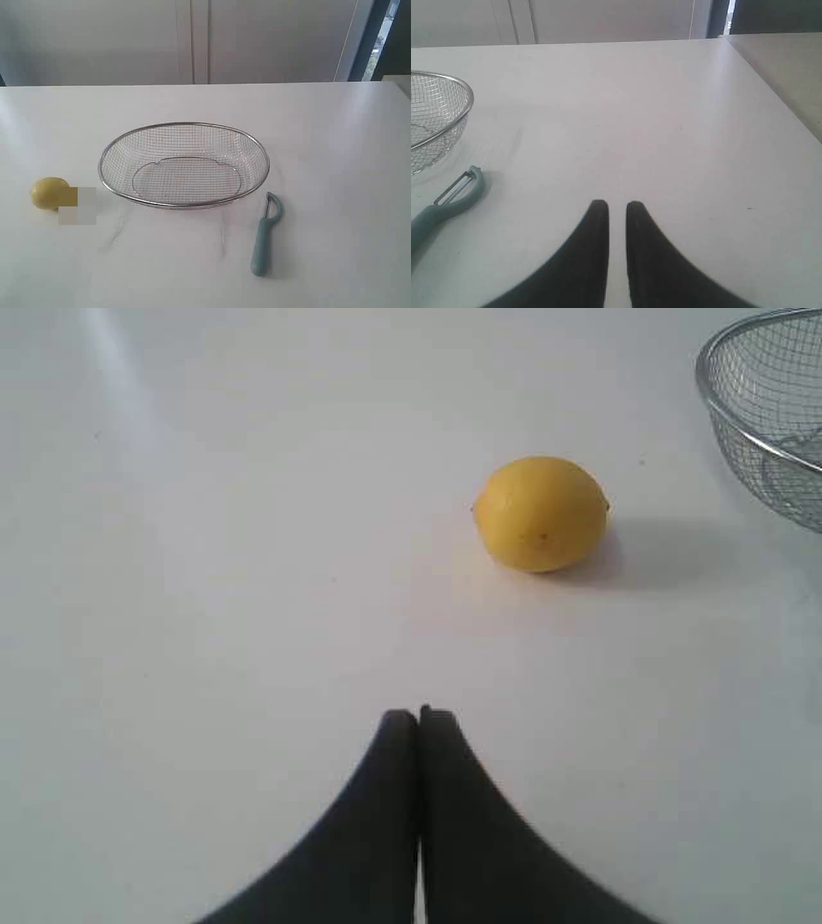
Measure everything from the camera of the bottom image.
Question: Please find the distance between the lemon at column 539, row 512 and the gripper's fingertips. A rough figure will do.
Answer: The gap is 0.18 m.

